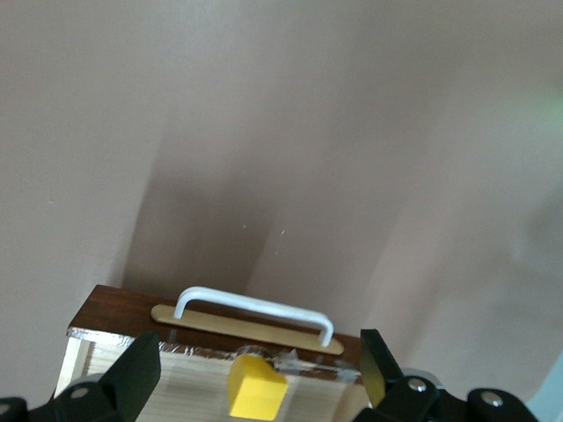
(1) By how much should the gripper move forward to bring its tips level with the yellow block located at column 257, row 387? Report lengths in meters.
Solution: 0.158 meters.
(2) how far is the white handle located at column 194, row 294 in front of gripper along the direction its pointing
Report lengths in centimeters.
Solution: 15.2 centimeters.
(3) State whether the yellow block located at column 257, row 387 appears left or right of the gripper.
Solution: Left.
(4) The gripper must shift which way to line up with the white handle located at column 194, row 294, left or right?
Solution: Left.
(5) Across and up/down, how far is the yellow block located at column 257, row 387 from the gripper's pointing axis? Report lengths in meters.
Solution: 0.014 meters left, 0.133 meters down.
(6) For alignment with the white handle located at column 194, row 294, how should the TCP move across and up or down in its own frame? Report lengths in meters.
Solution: 0.071 meters left, 0.034 meters down.
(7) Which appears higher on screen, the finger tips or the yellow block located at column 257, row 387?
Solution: The finger tips.
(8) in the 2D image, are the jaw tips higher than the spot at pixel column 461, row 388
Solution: Yes.
